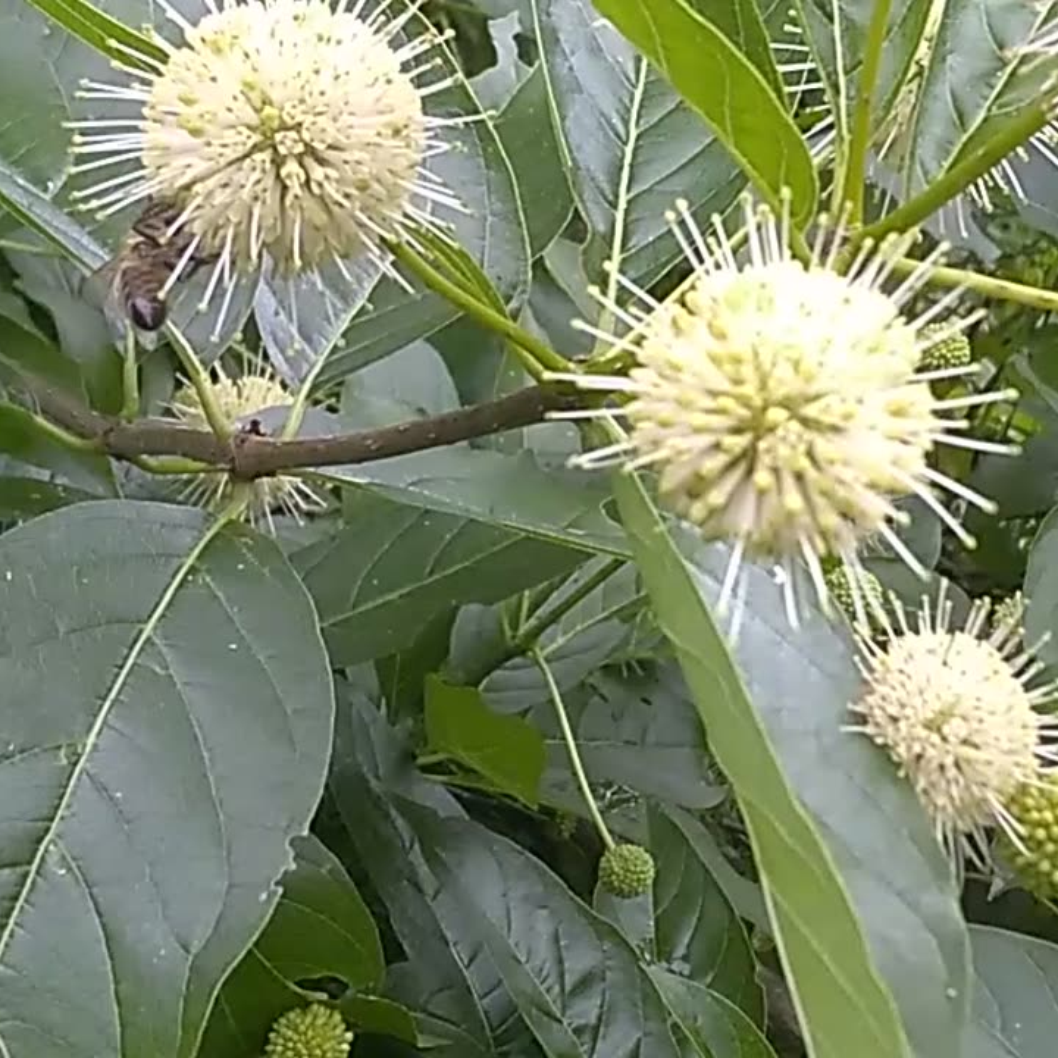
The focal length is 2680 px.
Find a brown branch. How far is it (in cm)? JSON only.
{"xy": [300, 450], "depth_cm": 26.1}
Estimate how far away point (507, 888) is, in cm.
30.8
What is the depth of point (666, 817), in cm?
32.3
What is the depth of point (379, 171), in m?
0.238
